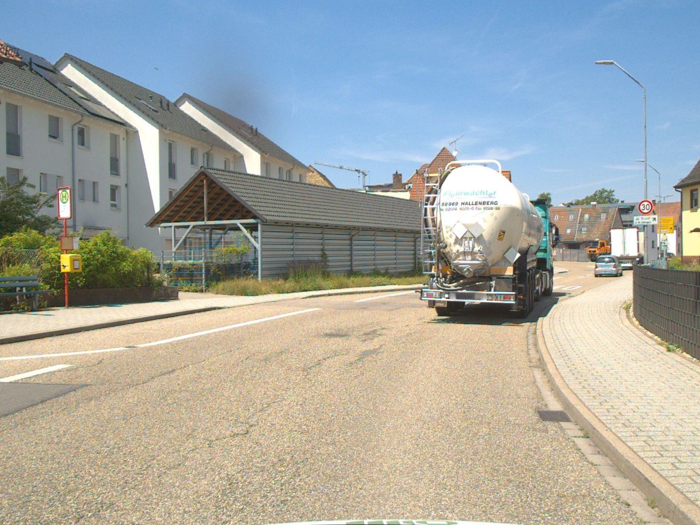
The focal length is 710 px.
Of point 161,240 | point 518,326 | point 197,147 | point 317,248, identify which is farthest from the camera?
point 197,147

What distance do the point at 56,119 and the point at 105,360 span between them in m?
27.7

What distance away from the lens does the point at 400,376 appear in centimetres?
941

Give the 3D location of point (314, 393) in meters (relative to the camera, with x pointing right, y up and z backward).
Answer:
(-0.40, -1.44, -8.16)

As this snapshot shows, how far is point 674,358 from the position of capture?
9.84 metres

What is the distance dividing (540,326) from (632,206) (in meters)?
16.8

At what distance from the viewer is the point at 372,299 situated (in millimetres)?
26067

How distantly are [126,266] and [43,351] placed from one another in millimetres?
8872

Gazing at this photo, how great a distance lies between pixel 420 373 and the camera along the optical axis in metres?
9.62

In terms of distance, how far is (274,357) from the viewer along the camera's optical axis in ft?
36.3

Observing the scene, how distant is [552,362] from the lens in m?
10.00

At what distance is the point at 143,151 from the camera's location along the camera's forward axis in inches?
1603

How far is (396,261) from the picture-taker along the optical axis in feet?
131

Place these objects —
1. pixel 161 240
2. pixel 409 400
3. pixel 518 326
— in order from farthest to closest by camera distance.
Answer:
1. pixel 161 240
2. pixel 518 326
3. pixel 409 400

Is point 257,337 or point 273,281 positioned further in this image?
point 273,281

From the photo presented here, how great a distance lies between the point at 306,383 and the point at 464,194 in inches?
361

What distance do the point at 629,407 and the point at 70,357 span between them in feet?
26.7

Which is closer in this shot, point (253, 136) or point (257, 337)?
point (257, 337)

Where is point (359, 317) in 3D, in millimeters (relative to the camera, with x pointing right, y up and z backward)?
(244, -1367, -18282)

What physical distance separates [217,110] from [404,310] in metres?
39.5

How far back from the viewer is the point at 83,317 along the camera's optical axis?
16.2 m

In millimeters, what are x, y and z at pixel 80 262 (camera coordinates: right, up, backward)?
(-6899, -1, -18257)

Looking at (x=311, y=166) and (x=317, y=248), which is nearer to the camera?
(x=317, y=248)
